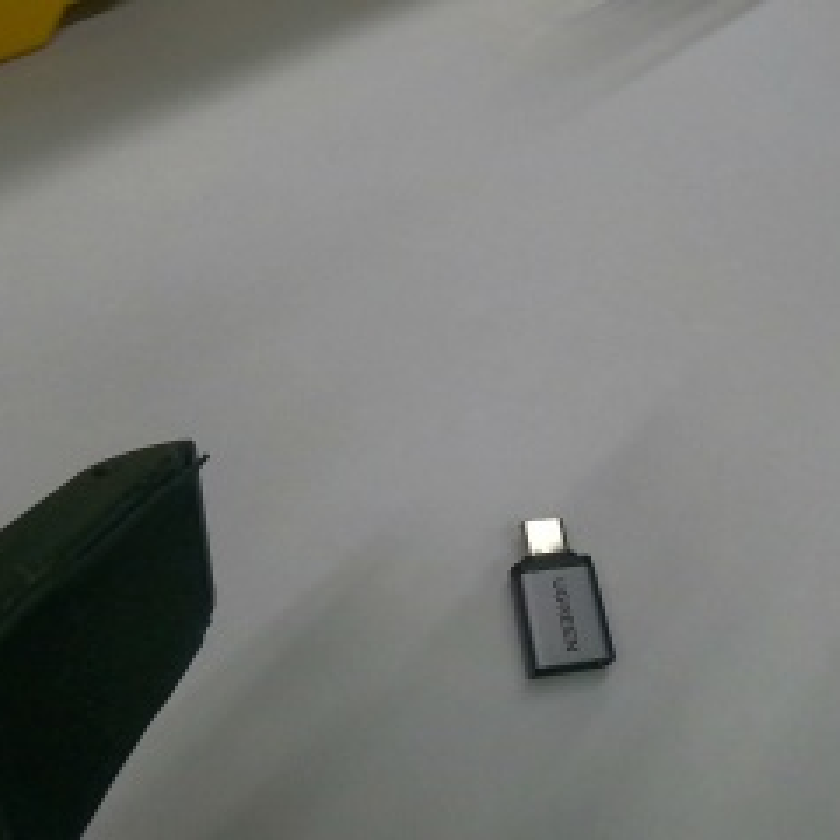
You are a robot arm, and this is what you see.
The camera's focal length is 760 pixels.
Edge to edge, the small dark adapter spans 1.5 cm.
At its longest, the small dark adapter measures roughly 2.7 cm.
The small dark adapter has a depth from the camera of 12.9 cm.
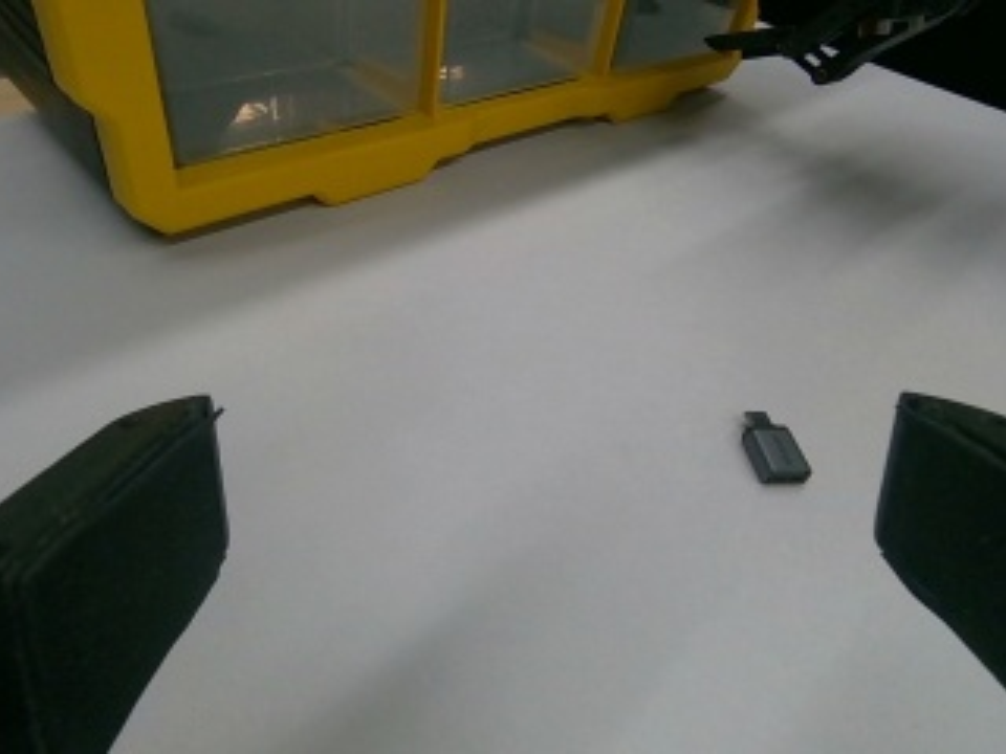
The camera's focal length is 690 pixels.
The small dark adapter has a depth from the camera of 20.4 cm.
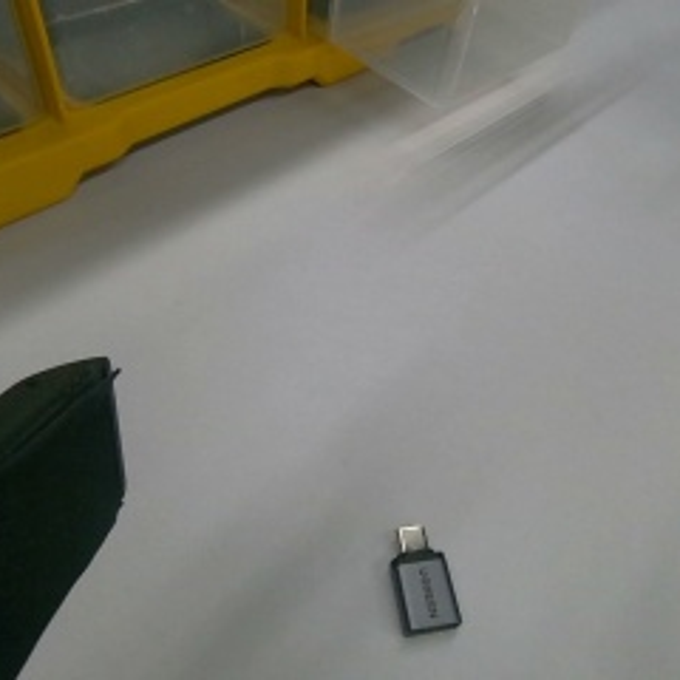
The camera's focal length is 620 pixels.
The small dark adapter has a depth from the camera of 15.7 cm.
